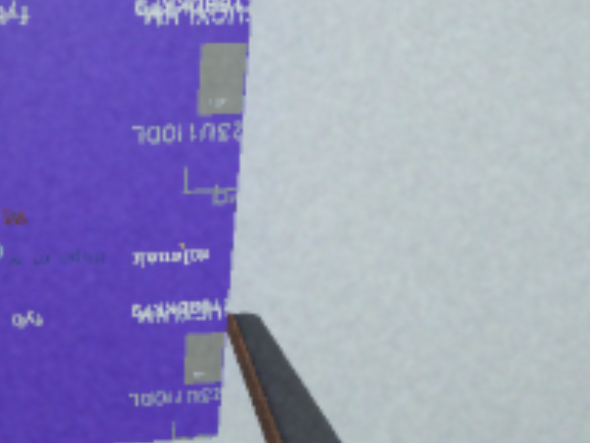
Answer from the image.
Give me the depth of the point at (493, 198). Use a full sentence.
The camera sees the point at (493, 198) at a depth of 33.3 centimeters.
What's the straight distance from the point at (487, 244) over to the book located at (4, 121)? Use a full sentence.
The real-world distance between the point at (487, 244) and the book located at (4, 121) is approximately 22.2 centimeters.
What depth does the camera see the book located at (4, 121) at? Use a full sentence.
Measured from the camera, the book located at (4, 121) is 21.4 centimeters away.
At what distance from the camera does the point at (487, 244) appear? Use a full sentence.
The point at (487, 244) appears at a camera distance of 34.5 centimeters.
